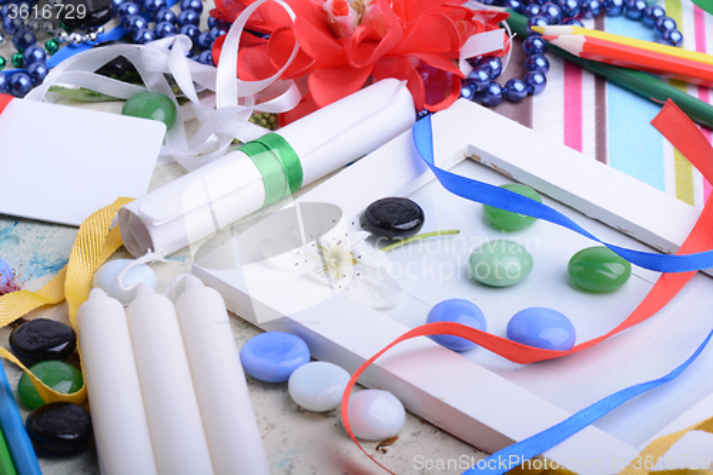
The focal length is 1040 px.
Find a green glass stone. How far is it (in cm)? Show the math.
Position in the image: (50, 378)
Edges: (17, 394), (77, 370)
Size in pixels = sqrt((77 - 17)^2 + (394 - 370)^2) = 65 px
True size: about 1.8 cm
Distance from the camera = focal length * true size / size in pixels = 1040 * 1.8 / 65 = 28.8 cm
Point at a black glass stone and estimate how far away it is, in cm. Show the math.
Position in the image: (43, 341)
Edges: (10, 343), (76, 338)
Size in pixels = sqrt((76 - 10)^2 + (343 - 338)^2) = 66 px
True size: about 1.9 cm
Distance from the camera = focal length * true size / size in pixels = 1040 * 1.9 / 66 = 29.9 cm
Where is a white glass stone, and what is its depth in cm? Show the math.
Position in the image: (129, 280)
Edges: (91, 281), (156, 278)
Size in pixels = sqrt((156 - 91)^2 + (281 - 278)^2) = 65 px
True size: about 1.9 cm
Distance from the camera = focal length * true size / size in pixels = 1040 * 1.9 / 65 = 30.4 cm
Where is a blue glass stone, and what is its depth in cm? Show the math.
Position in the image: (542, 328)
Edges: (508, 323), (575, 335)
Size in pixels = sqrt((575 - 508)^2 + (335 - 323)^2) = 68 px
True size: about 1.9 cm
Distance from the camera = focal length * true size / size in pixels = 1040 * 1.9 / 68 = 29.1 cm
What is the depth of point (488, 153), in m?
0.35
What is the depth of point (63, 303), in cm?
31.9
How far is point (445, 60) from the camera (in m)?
0.38
